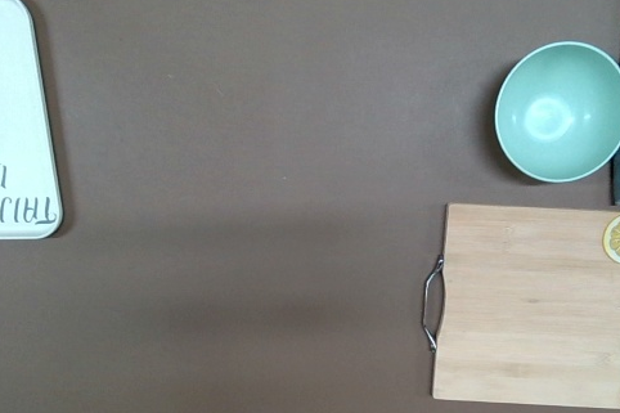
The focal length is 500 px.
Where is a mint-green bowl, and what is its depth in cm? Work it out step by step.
Location: (562, 112)
Edge pixels: (562, 43), (562, 182)
Span in the image = 182 - 43 = 139 px
Actual span ≈ 13.5 cm
Distance from the camera = focal length × actual span / span in the image = 500 × 13.5 / 139 = 48.6 cm
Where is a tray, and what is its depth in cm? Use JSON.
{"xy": [7, 115], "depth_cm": 54.9}
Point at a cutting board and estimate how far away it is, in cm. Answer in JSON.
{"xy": [546, 308], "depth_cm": 57.5}
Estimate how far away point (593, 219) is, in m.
0.552
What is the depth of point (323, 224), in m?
0.569
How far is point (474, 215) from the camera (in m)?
0.555
